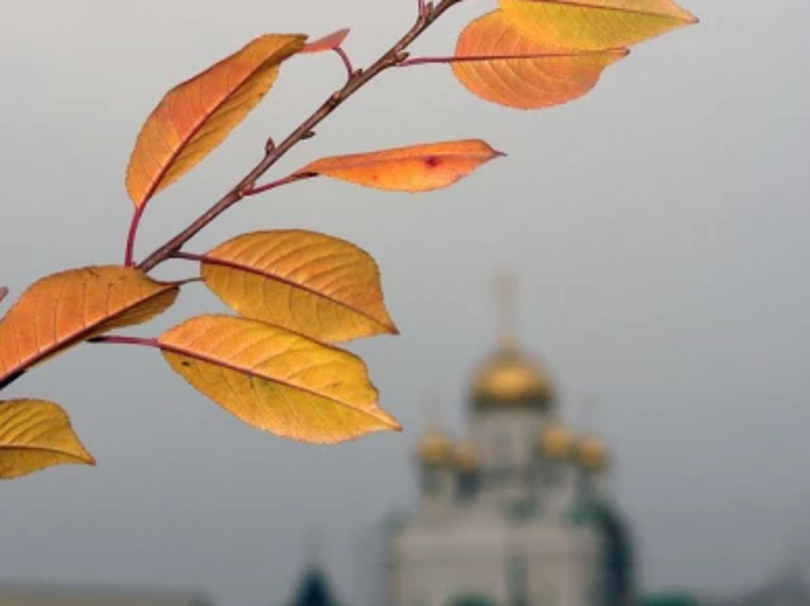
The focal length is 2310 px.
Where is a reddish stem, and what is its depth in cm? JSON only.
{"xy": [313, 123], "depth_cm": 72.5}
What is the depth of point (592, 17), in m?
0.758
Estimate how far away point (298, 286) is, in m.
0.728
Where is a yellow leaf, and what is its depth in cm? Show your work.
Location: (275, 377)
Opposite edges: (161, 336), (398, 425)
Size in the image = √((398 − 161)² + (425 − 336)²) = 253 px
Real size ≈ 7.8 cm
Depth = focal length × real size / size in the image = 2310 × 7.8 / 253 = 71.2 cm
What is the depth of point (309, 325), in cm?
73.0
